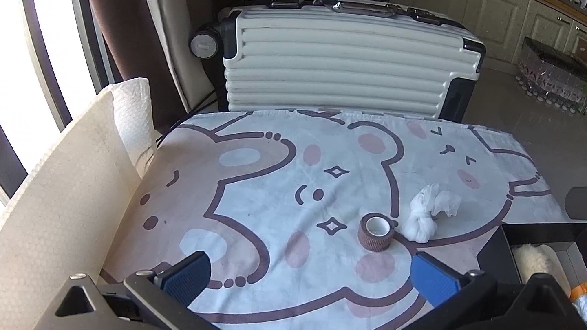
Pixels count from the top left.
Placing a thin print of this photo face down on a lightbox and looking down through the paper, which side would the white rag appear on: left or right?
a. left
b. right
a. left
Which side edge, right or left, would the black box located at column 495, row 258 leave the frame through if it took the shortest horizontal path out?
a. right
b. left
a. right
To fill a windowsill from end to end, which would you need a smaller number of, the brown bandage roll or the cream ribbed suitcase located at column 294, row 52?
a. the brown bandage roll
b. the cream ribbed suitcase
b. the cream ribbed suitcase
